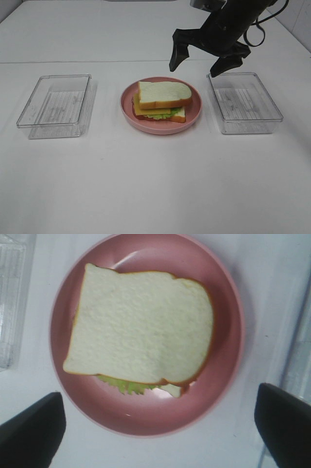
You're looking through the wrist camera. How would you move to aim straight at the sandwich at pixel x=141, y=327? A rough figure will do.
Go 0.01m to the left and 0.01m up.
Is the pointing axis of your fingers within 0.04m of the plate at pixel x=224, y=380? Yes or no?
No.
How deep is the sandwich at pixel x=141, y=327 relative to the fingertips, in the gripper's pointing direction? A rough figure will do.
That'd be 0.11m.
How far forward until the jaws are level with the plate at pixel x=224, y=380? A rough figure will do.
About 0.09m along the axis.
